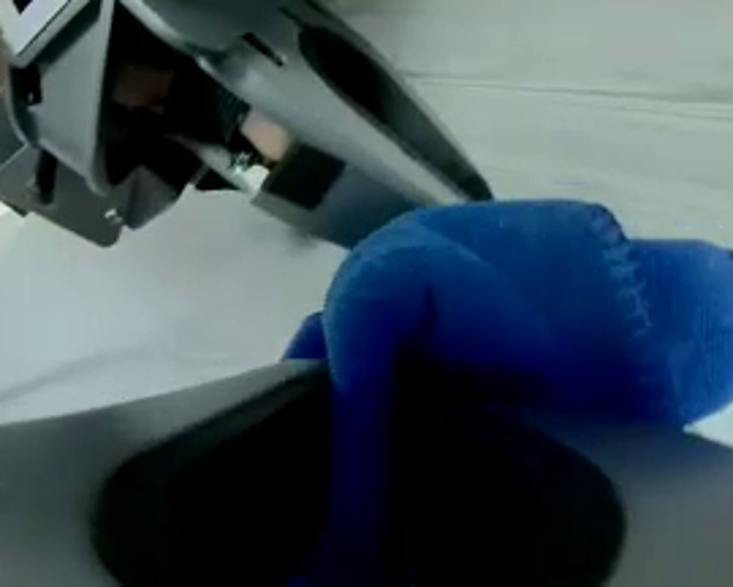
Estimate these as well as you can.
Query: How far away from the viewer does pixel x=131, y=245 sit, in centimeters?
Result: ~22.3 centimeters
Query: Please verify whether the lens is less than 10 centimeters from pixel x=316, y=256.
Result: no
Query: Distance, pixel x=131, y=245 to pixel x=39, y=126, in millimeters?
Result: ~158 millimeters
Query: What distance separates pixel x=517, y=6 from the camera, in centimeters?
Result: ~21.4 centimeters
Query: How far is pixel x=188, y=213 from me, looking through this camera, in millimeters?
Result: ~218 millimeters
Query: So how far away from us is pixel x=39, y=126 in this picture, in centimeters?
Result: ~7.7 centimeters
